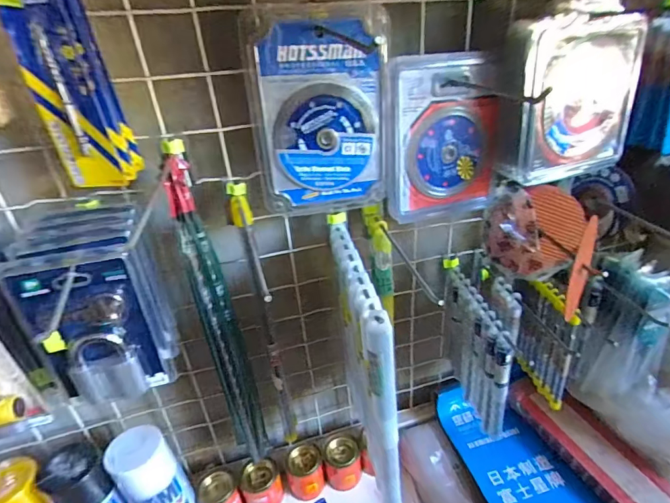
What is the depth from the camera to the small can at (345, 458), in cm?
63.7
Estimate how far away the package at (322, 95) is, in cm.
42.3
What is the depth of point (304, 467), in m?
0.61
